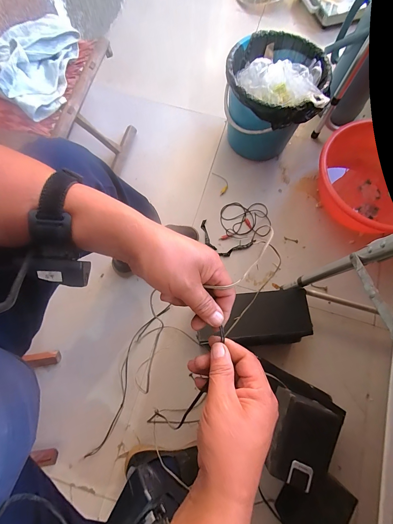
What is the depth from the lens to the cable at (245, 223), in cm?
80.7
